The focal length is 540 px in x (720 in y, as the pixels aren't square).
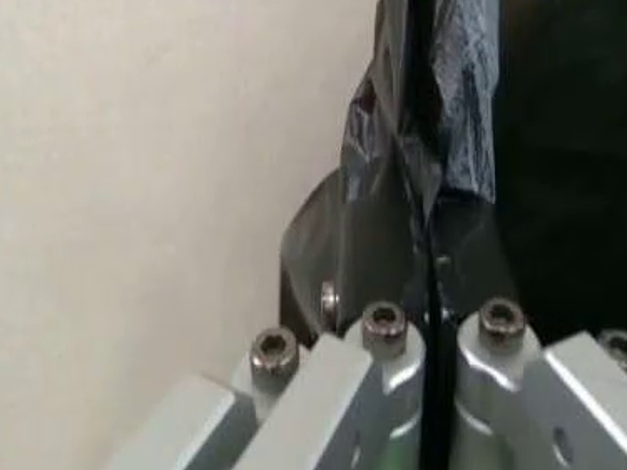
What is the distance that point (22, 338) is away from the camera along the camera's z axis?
0.27 m

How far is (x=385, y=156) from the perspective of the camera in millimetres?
128

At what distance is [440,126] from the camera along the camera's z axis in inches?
4.69

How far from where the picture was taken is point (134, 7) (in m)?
0.21

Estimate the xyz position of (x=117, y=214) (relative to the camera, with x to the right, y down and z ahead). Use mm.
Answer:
(-86, -7, 250)

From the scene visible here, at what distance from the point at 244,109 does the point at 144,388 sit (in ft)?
0.42

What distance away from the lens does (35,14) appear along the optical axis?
214 mm

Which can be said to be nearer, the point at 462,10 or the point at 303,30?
the point at 462,10

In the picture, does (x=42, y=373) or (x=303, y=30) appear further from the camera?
(x=42, y=373)

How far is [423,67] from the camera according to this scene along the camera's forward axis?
0.12 m

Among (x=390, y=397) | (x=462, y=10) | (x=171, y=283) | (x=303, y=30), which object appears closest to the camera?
(x=390, y=397)

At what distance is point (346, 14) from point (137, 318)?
149 millimetres

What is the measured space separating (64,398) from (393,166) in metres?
0.23

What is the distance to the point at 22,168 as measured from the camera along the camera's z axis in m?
0.24

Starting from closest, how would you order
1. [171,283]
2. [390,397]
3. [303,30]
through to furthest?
[390,397]
[303,30]
[171,283]

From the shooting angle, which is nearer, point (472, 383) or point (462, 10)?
point (472, 383)

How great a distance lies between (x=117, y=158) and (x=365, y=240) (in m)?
0.16

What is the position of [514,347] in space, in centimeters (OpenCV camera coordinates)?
(3.4, 1.4, 9.1)

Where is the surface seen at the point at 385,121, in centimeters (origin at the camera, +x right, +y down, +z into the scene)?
(1.8, -2.1, 12.8)

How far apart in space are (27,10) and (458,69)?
176 mm

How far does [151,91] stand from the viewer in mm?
228

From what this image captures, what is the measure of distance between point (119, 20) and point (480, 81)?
15.5cm

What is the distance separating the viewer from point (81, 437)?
0.30 m
